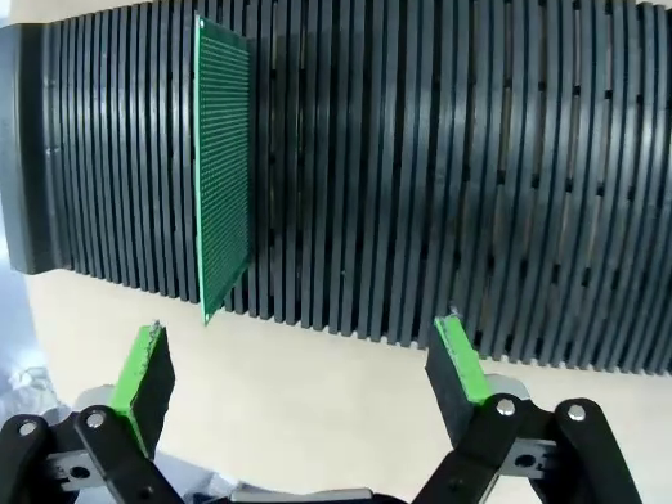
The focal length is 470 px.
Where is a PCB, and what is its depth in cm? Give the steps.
Position in the image: (223, 183)
Edges: (220, 308), (222, 26)
Size in the image = √((222 − 220)² + (308 − 26)²) = 282 px
Actual size ≈ 12.3 cm
Distance = focal length × actual size / size in the image = 470 × 12.3 / 282 = 20.5 cm
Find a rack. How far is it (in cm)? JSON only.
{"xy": [433, 171], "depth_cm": 21.0}
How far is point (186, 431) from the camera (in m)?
0.330
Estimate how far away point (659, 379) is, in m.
0.187
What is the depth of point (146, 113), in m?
0.257
